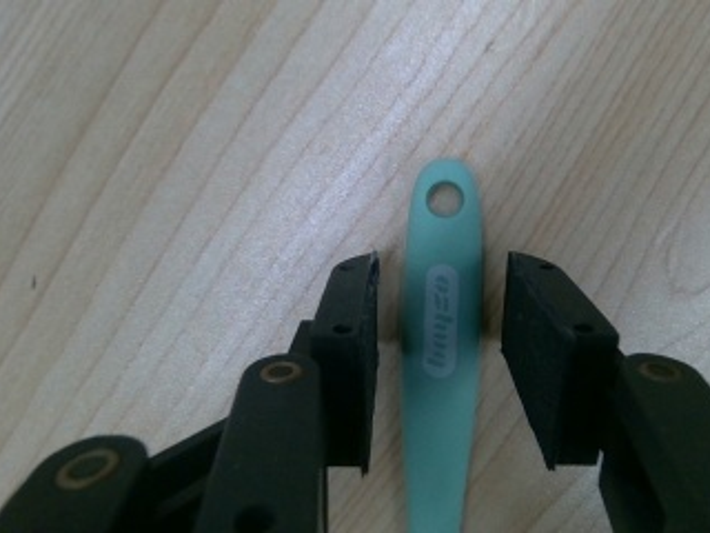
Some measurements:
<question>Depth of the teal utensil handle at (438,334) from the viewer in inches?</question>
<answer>4.1 inches</answer>
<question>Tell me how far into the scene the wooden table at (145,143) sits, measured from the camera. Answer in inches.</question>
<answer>4.6 inches</answer>
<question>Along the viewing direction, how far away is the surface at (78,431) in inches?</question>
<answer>5.0 inches</answer>
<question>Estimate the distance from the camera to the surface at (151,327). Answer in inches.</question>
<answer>4.8 inches</answer>
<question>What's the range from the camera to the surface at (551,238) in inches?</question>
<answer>4.2 inches</answer>
